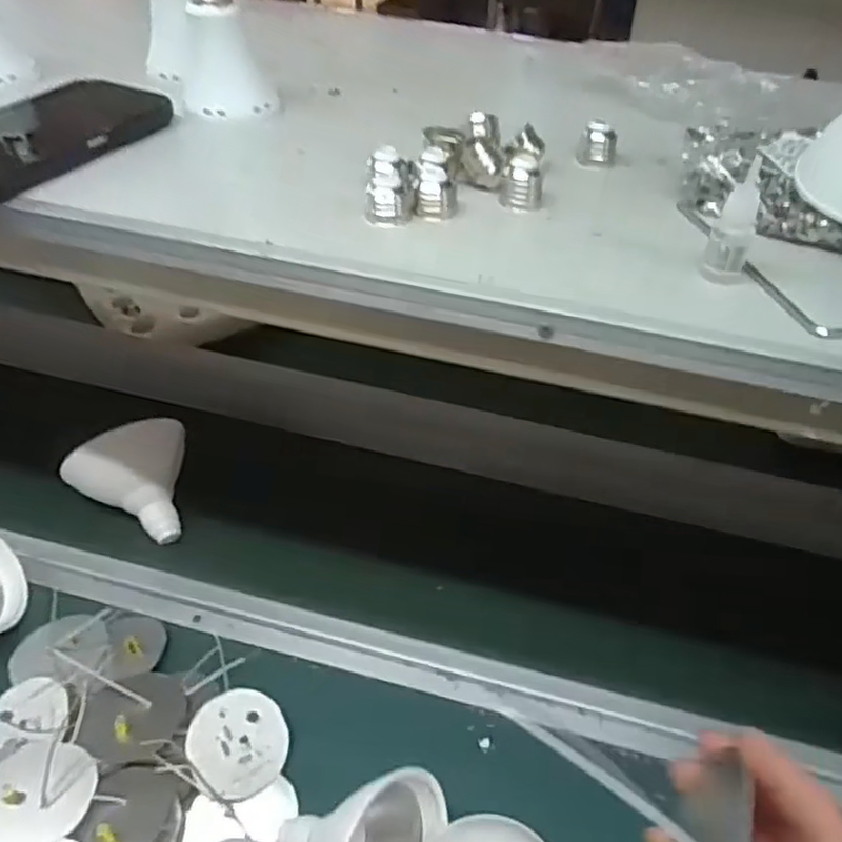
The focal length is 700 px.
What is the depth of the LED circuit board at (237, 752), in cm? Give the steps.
Edges: (237, 688), (237, 801)
Physical size ≈ 8.6 cm
Size in the image = 801 − 688 = 113 px
Distance from the camera = focal length × physical size / size in the image = 700 × 8.6 / 113 = 53.3 cm
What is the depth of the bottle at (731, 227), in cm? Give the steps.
Edges: (755, 154), (718, 283)
Physical size ≈ 6.7 cm
Size in the image = √((755 − 718)² + (283 − 154)²) = 134 px
Distance from the camera = focal length × physical size / size in the image = 700 × 6.7 / 134 = 35.0 cm
